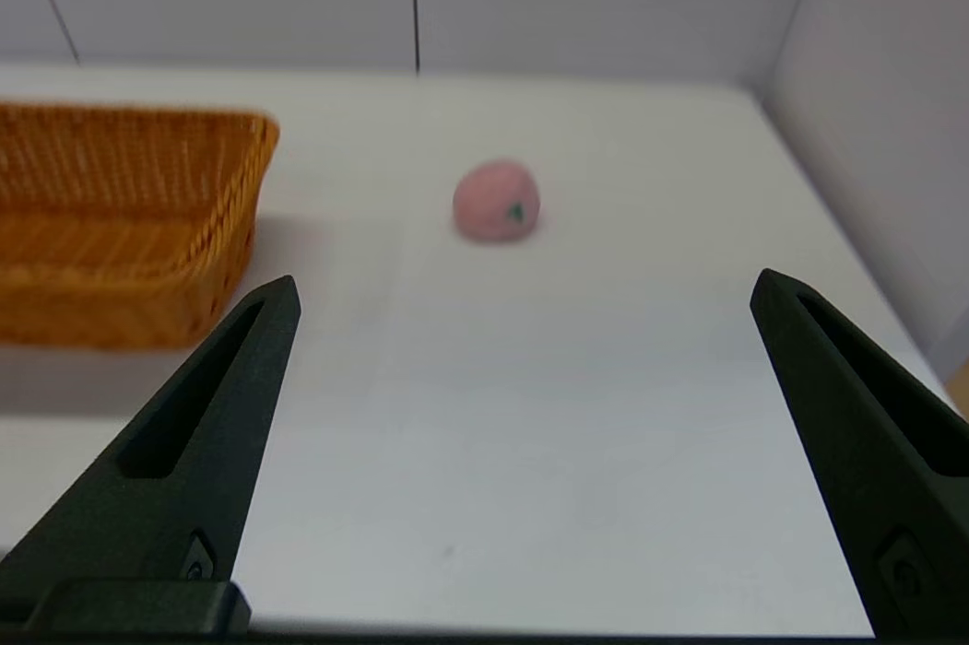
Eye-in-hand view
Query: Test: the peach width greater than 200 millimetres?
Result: No
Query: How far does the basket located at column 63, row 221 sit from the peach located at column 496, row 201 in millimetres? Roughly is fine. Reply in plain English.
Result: Around 320 millimetres.
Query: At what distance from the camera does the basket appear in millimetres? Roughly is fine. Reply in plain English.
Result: The camera is 436 millimetres from the basket.
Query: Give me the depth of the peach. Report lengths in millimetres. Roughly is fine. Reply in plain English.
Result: The camera is 402 millimetres from the peach.
